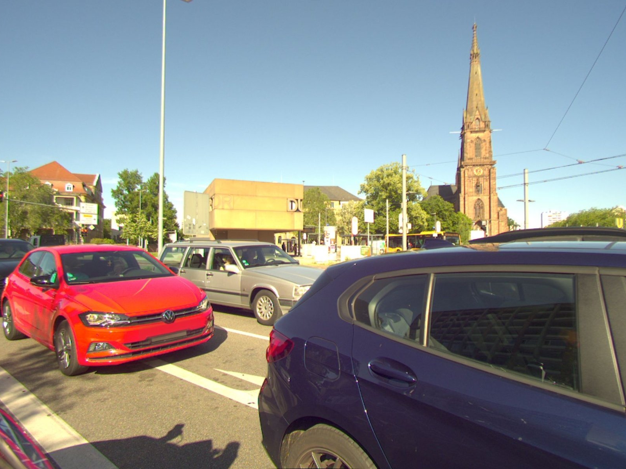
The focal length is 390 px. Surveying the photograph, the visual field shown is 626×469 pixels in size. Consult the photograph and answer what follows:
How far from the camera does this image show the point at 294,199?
133 ft

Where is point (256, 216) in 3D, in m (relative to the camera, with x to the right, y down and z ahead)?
(-5.67, -1.76, 39.02)

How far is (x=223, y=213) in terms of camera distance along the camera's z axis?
124 ft

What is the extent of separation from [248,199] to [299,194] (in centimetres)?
539

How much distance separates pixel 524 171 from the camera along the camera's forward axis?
29928 mm

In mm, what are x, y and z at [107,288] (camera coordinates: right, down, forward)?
(-2413, 611, 4608)

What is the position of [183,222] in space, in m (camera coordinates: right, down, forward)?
(-4.81, -0.43, 14.53)

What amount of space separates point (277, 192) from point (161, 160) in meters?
23.8

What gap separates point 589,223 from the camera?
3998 millimetres

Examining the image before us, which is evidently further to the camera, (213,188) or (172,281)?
(213,188)

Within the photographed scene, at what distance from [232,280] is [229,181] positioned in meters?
32.2

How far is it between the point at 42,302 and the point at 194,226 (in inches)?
407

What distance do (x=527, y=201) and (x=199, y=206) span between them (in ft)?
83.8

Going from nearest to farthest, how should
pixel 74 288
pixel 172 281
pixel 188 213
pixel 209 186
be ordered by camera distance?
pixel 74 288, pixel 172 281, pixel 188 213, pixel 209 186

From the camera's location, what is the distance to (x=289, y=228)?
132 feet

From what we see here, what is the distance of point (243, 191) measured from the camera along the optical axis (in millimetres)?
38606

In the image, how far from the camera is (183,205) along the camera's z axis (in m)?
14.5

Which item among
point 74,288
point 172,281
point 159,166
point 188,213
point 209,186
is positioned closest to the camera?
point 74,288

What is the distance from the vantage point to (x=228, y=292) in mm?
7287

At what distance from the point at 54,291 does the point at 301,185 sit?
36.7 metres

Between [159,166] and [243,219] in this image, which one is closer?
[159,166]

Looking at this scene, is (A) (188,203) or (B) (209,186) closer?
(A) (188,203)

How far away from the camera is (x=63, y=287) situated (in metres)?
4.61
